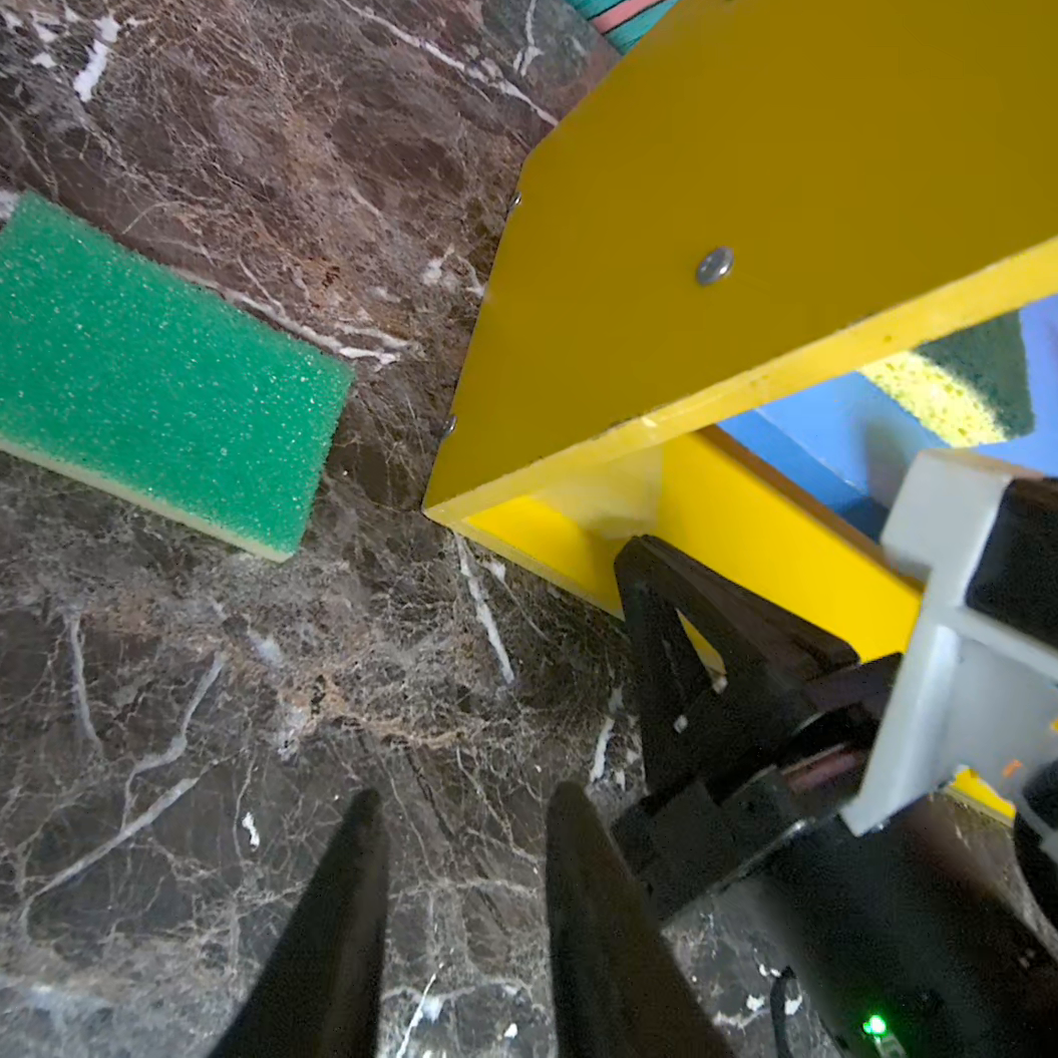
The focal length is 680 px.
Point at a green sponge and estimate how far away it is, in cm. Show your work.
Pixel: (90, 362)
Edge pixels: (93, 484), (177, 276)
Size in pixels = sqrt((177 - 93)^2 + (484 - 276)^2) = 224 px
Physical size: about 6.8 cm
Depth = focal length * physical size / size in pixels = 680 * 6.8 / 224 = 20.6 cm
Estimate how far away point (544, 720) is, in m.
0.278
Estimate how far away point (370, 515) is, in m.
0.261
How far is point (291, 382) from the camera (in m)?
0.235
